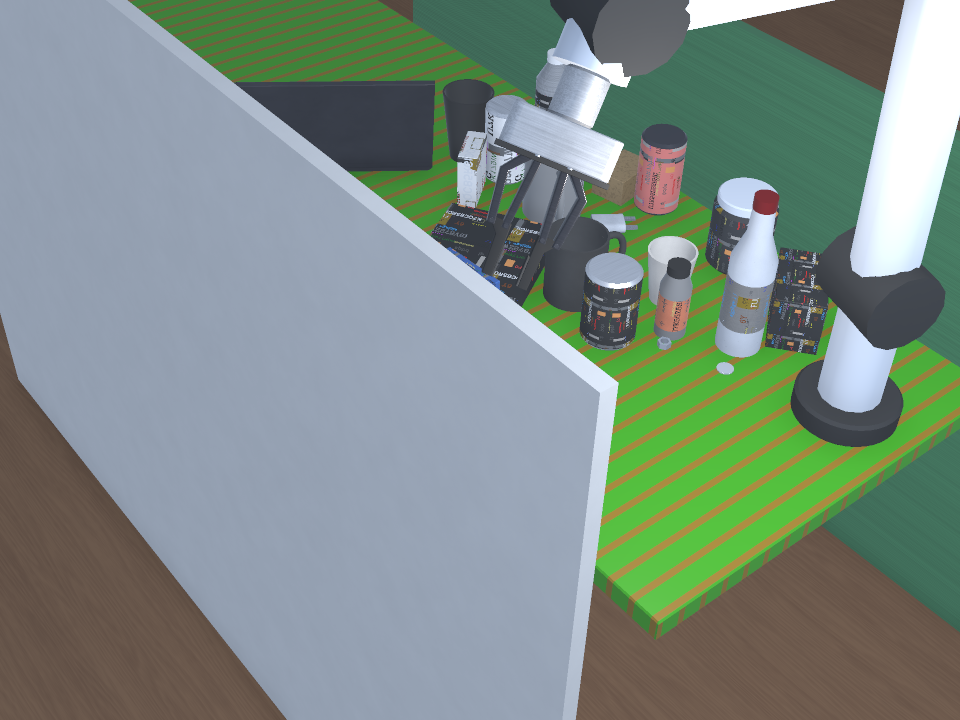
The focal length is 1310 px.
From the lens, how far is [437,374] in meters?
1.245

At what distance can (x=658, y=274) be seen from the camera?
1.749 m

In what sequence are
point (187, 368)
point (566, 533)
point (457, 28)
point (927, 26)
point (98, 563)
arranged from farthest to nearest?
point (457, 28) > point (98, 563) > point (187, 368) > point (927, 26) > point (566, 533)

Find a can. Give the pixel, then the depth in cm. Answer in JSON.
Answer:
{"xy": [660, 169], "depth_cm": 189.6}

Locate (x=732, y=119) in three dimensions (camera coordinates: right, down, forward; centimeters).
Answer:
(43.7, -41.6, 227.2)

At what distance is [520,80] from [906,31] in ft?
4.886

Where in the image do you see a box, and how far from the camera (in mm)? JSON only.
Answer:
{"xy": [796, 303], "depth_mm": 1674}

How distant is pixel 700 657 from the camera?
7.475ft

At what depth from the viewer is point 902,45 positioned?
1.293 m

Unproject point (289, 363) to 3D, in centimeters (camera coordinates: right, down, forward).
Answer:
(-22.2, 0.4, 153.0)

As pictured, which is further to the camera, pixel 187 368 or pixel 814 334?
pixel 187 368

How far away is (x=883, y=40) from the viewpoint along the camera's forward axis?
4.042 metres

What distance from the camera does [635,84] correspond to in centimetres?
243.4

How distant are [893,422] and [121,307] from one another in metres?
1.119

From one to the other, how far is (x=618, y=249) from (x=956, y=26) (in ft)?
2.311

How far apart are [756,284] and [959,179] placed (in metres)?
0.515

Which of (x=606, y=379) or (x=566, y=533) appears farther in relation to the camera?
(x=566, y=533)

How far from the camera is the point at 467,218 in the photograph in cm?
189.0

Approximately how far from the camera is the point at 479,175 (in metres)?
1.942
